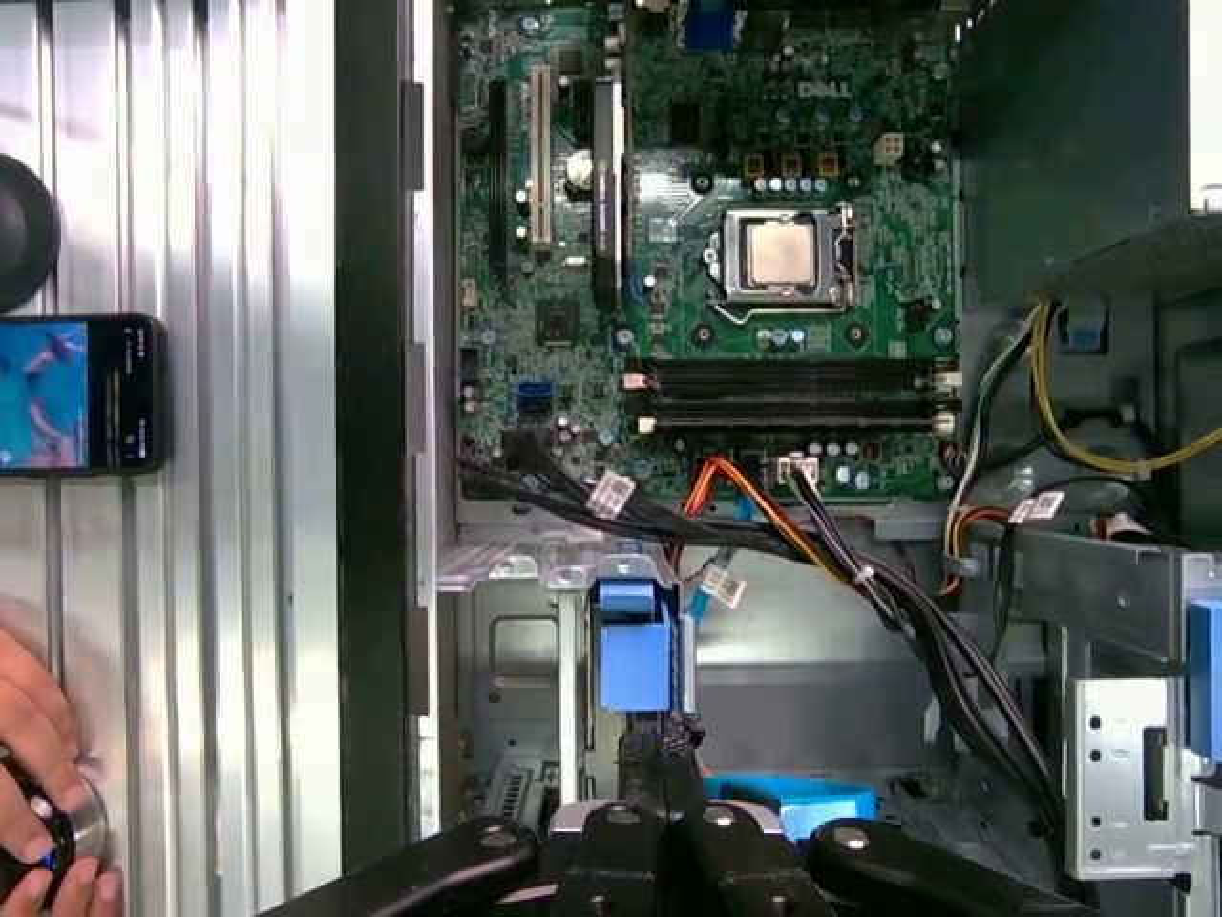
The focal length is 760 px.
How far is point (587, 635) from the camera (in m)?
0.232
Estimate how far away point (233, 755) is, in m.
0.385
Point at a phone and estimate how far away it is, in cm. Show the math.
Location: (83, 377)
Edges: (84, 316), (84, 472)
Span in pixels = 472 - 316 = 156 px
True span ≈ 7.8 cm
Distance from the camera = focal length · true span / span in pixels = 760 · 7.8 / 156 = 38.0 cm
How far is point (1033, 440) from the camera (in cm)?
38.0
